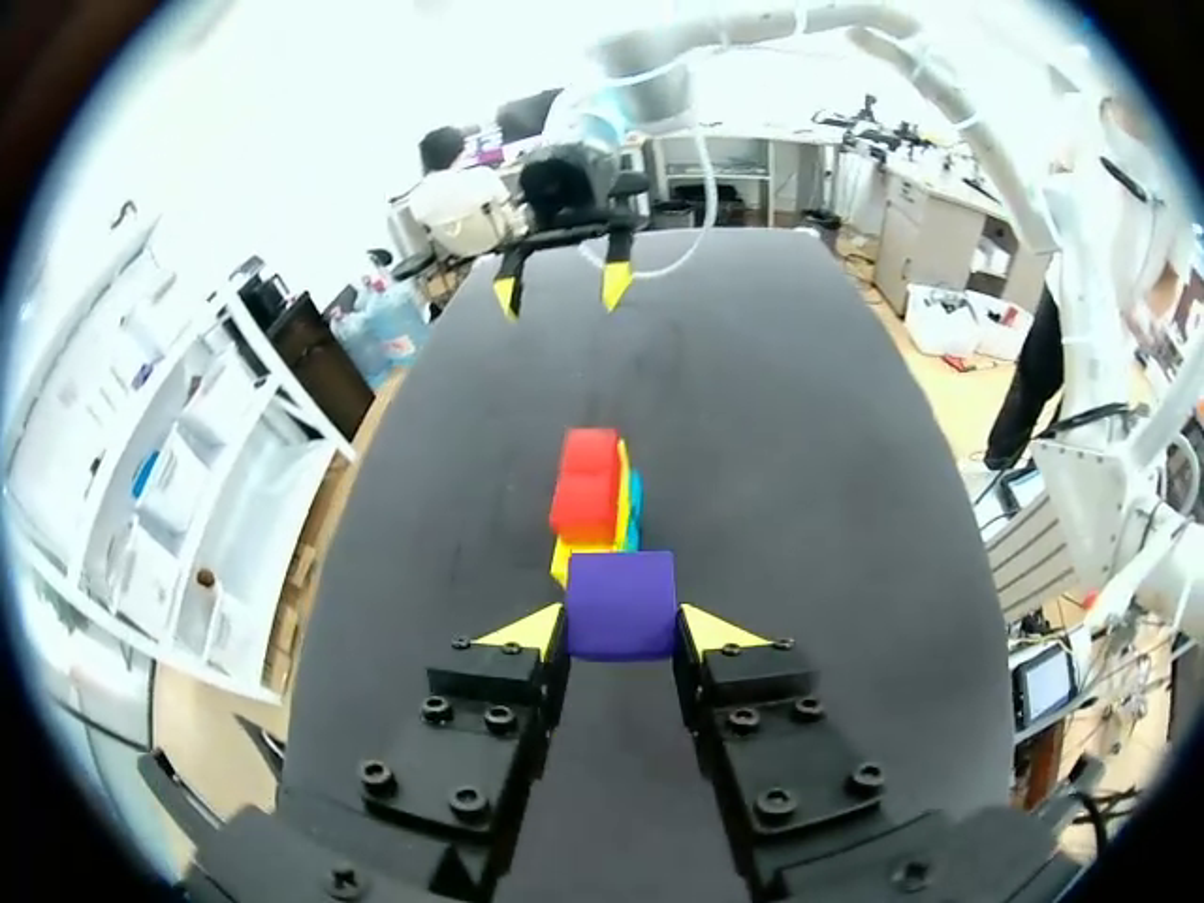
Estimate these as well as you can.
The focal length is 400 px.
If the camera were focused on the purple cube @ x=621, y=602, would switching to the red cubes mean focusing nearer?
no
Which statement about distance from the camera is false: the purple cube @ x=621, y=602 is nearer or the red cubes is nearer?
the red cubes is nearer
